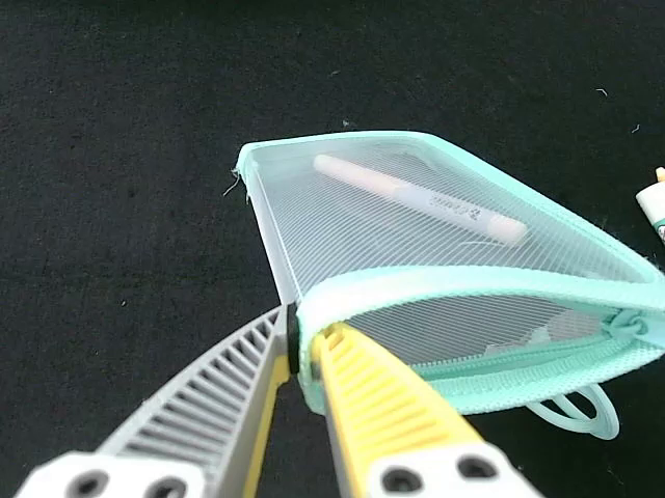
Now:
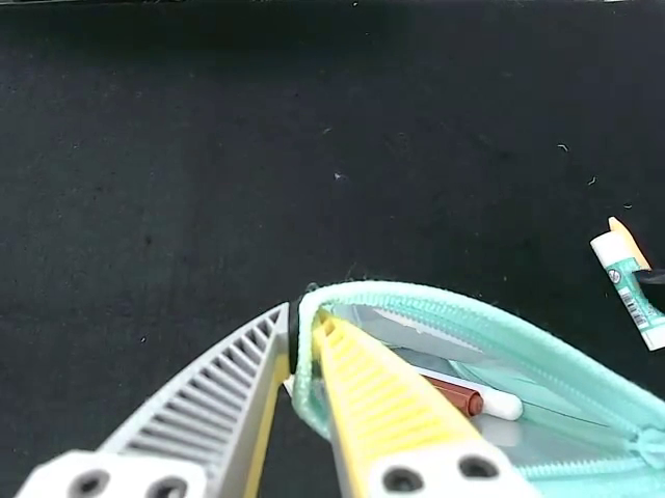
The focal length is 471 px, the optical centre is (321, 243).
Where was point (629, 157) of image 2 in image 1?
out of view
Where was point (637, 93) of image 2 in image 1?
out of view
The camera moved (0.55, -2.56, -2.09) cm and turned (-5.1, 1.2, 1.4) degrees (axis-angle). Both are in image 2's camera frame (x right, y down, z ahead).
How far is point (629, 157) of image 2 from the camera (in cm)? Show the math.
Same point in image 1: out of view, so can't triangulate
Estimated depth ≈ 32.1 cm
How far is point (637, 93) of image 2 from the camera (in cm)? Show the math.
Same point in image 1: out of view, so can't triangulate
Estimated depth ≈ 33.4 cm
